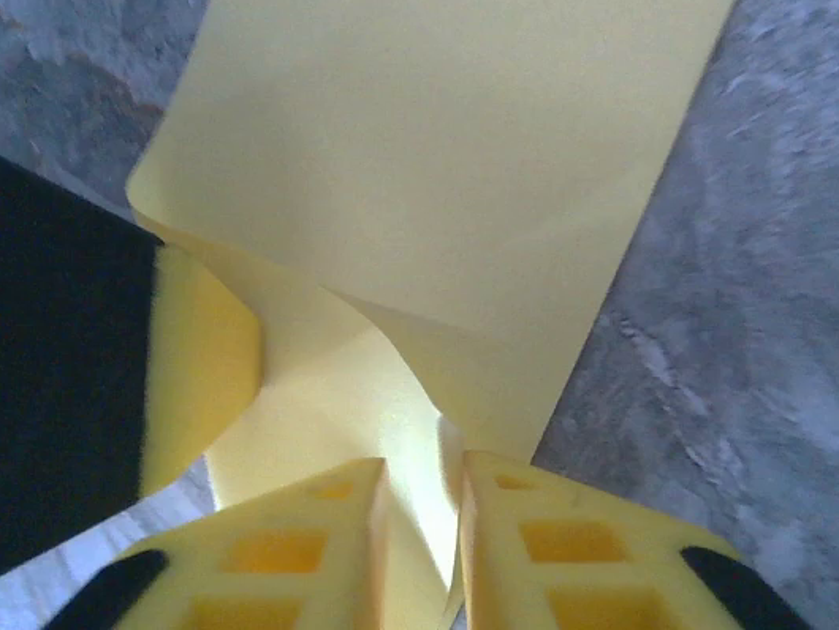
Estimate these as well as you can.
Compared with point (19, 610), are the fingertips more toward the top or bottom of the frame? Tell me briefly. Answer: The fingertips are closer to the top edge than point (19, 610).
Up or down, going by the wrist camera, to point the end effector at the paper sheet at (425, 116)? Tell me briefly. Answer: Shift up.
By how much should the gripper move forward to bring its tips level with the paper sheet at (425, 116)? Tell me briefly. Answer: That'd be 4.3 cm.
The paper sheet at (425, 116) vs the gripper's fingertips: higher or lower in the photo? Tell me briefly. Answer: The paper sheet at (425, 116) is higher in the photo.
